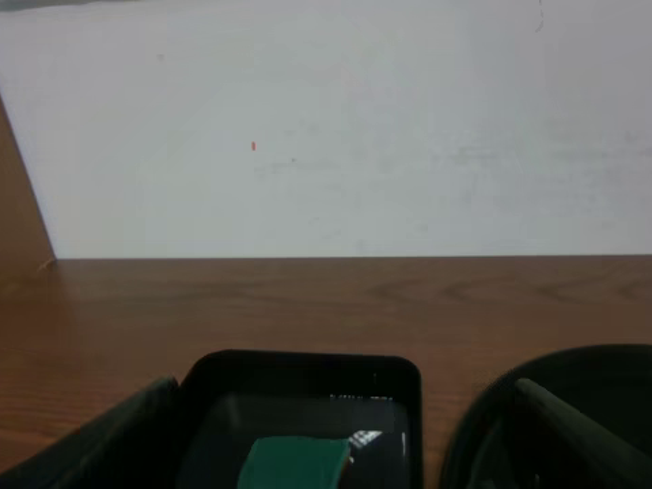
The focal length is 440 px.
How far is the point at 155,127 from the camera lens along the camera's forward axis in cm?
63.1

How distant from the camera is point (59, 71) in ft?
2.047

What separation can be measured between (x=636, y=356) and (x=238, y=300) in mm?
432

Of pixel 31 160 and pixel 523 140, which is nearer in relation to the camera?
pixel 523 140

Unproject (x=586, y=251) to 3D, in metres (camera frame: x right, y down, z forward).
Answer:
(0.362, 0.010, 0.595)

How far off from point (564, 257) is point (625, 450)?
2.012 ft

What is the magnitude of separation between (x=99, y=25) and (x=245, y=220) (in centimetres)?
31.9

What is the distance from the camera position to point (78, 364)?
0.466m

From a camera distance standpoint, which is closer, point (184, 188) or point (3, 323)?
point (3, 323)

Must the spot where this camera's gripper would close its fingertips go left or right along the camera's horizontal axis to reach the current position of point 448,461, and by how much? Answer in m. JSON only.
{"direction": "right", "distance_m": 0.085}

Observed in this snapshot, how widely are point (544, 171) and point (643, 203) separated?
0.138m

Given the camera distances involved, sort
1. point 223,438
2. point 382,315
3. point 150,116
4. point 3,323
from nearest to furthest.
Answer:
point 223,438, point 382,315, point 3,323, point 150,116

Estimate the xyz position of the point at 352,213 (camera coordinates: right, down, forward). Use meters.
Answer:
(0.038, -0.044, 0.632)

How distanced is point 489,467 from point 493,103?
419 millimetres

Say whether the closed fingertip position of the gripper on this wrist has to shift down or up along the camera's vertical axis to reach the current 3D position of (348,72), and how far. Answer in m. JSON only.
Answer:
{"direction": "up", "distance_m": 0.252}

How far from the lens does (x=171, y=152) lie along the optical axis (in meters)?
0.642

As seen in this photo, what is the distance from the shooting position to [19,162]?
27.03 inches

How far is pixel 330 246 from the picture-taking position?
65.7 cm

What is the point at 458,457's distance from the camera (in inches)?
12.17

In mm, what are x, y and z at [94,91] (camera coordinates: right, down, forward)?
(-323, -214, 626)

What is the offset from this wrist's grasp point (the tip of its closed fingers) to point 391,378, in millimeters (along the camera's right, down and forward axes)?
(52, 78, 272)

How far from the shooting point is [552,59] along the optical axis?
0.511m

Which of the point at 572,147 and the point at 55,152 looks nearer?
the point at 572,147

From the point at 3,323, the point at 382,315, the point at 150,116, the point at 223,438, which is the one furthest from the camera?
the point at 150,116

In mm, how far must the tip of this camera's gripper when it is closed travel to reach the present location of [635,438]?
335

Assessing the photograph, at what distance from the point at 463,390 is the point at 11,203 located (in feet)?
2.247

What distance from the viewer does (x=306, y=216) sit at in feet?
2.115
